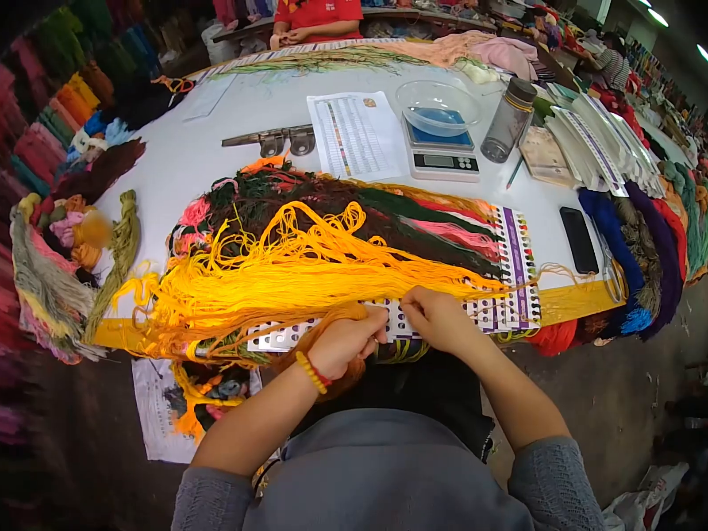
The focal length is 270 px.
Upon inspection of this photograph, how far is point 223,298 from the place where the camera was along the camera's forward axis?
39.1 cm

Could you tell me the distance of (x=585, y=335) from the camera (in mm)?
635

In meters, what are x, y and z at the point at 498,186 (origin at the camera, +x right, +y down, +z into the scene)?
(0.316, -0.175, 0.521)

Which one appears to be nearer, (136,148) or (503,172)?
(503,172)

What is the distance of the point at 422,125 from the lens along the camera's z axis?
53.4 centimetres

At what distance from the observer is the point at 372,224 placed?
0.426 meters

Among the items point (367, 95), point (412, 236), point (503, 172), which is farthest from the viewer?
point (367, 95)

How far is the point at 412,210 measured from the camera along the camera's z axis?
45.2 centimetres

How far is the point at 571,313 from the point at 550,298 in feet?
0.203

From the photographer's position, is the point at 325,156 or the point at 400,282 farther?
the point at 325,156

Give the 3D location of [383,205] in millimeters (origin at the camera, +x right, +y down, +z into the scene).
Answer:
(49, -101, 448)

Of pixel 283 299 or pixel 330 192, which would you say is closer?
pixel 283 299

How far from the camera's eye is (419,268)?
1.335 ft

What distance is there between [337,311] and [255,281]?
140 millimetres

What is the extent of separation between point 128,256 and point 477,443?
0.791 meters

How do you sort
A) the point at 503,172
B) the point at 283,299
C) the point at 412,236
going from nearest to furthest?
the point at 283,299
the point at 412,236
the point at 503,172

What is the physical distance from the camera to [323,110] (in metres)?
0.580

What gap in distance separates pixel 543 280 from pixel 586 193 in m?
0.314

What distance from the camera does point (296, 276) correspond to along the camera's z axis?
39.2 centimetres

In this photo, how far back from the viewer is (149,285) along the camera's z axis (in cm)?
44.3

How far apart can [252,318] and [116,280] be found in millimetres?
382

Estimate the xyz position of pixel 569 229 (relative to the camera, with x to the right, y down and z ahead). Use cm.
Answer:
(49.0, -8.7, 47.4)

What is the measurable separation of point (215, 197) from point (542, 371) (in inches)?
53.11
